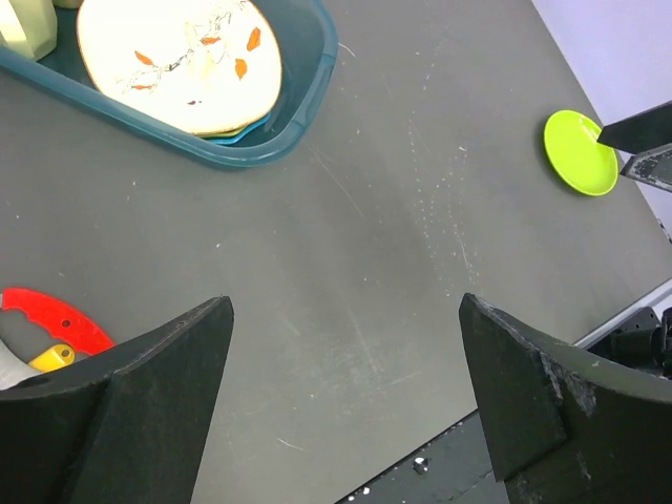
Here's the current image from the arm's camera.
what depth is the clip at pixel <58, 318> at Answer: Around 36.6 centimeters.
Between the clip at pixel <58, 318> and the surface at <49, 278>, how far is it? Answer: Around 3.9 centimeters.
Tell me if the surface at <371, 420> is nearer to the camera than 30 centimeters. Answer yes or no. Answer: No.
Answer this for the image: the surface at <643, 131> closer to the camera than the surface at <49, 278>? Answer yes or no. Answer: Yes.
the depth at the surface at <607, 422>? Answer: Around 6.5 centimeters.
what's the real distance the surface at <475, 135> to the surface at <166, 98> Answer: Around 42.3 centimeters.
